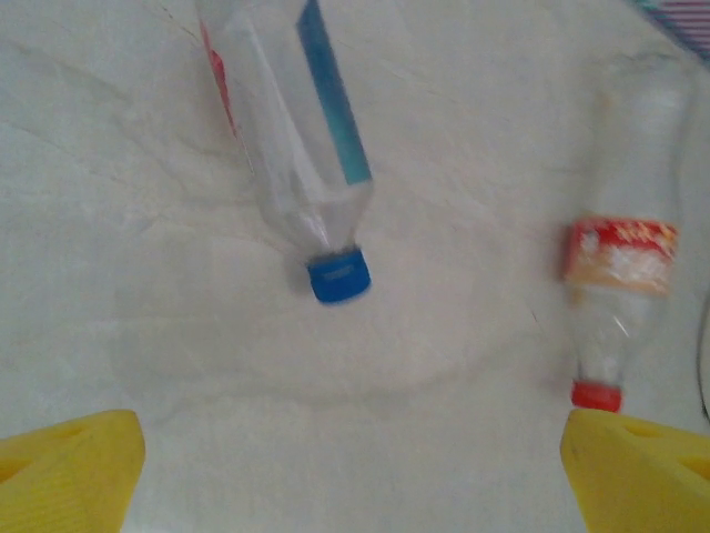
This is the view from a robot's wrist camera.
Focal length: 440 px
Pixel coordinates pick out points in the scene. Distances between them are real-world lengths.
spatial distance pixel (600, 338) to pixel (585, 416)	24.3 cm.
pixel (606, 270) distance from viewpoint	27.1 cm.
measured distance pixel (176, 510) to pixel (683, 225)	43.2 cm.
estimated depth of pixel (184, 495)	22.9 cm.
